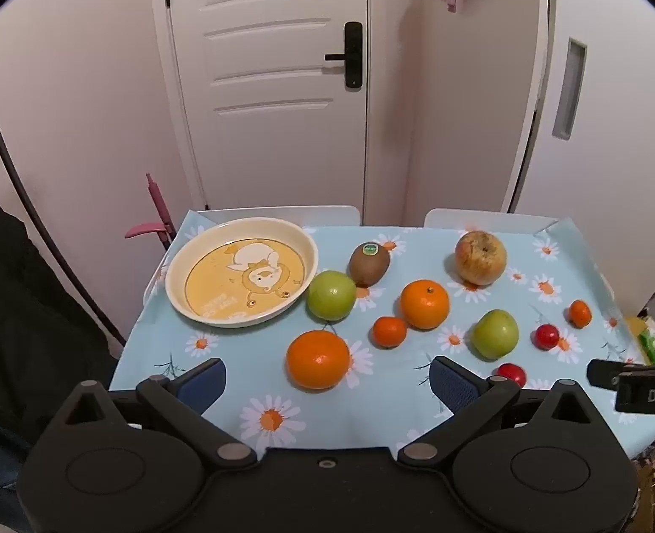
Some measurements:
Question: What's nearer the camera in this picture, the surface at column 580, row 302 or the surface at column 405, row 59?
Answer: The surface at column 580, row 302

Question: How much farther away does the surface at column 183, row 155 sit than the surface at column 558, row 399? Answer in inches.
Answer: ~47.0 inches

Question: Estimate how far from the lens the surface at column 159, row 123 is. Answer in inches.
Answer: ~41.2 inches

